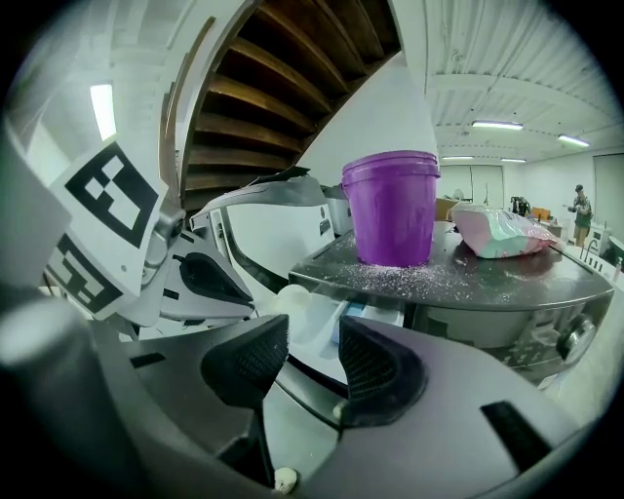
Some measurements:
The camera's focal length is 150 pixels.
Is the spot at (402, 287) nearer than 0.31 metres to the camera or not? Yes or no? yes
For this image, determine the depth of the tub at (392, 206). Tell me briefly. 0.187 metres from the camera.
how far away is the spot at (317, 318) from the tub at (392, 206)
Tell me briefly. They're about 0.206 metres apart.
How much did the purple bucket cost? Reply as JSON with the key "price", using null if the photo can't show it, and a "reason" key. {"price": null, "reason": "The photo does not show what the bucket cost."}
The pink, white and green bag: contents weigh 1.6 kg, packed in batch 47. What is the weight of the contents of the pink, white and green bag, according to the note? The contents of the bag weigh 1.6 kg.
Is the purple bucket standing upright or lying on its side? The purple bucket is standing upright.
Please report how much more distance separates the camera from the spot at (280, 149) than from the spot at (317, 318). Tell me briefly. About 1.215 metres further away.
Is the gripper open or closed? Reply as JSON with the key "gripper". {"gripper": "open"}
